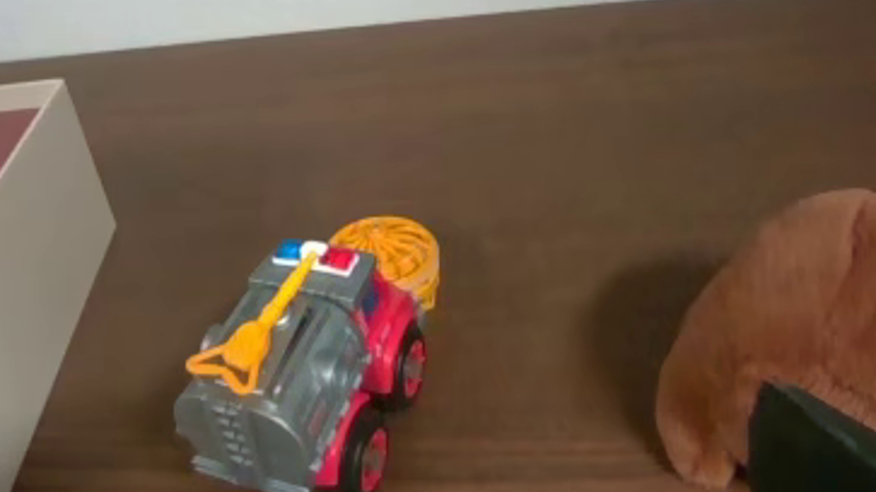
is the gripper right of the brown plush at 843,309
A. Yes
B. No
B
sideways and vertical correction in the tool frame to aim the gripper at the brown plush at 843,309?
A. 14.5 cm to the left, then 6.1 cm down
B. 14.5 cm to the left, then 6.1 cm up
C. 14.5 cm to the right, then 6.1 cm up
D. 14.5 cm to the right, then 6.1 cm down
D
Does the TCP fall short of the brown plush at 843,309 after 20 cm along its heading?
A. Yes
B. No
B
